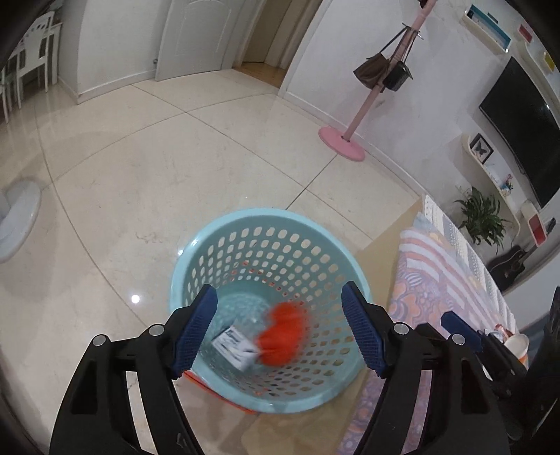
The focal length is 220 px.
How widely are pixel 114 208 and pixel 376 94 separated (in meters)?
1.49

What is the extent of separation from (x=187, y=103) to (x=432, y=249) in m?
1.39

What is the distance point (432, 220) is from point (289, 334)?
1.292 feet

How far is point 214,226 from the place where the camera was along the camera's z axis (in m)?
0.27

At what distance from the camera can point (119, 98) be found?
35.07 inches

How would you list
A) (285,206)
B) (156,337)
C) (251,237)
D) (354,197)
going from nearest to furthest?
(156,337), (251,237), (285,206), (354,197)

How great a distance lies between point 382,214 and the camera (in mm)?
1081

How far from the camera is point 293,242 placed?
0.36 m

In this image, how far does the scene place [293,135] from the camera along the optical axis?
121.4 centimetres

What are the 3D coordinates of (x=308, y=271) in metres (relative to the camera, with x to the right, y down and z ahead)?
(0.050, 0.071, 0.381)

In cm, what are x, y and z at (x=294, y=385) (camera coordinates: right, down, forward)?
(2.0, 21.2, 24.3)

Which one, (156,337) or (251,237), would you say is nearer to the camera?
(156,337)

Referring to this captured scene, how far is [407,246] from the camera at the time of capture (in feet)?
1.05

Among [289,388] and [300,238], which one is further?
[300,238]

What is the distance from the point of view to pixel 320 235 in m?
0.33

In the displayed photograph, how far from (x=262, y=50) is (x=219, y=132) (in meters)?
2.37

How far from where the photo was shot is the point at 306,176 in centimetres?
100.1

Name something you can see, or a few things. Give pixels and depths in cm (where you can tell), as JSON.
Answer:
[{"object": "patterned tablecloth", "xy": [441, 279], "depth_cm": 27.8}, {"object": "potted plant", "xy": [482, 216]}, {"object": "light blue perforated basket", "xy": [224, 238], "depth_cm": 29.6}, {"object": "blue-and-white milk carton", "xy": [233, 347]}, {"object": "crumpled orange plastic bag", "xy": [285, 331], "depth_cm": 37.0}, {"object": "pink coat stand", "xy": [345, 139], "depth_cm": 139.2}]
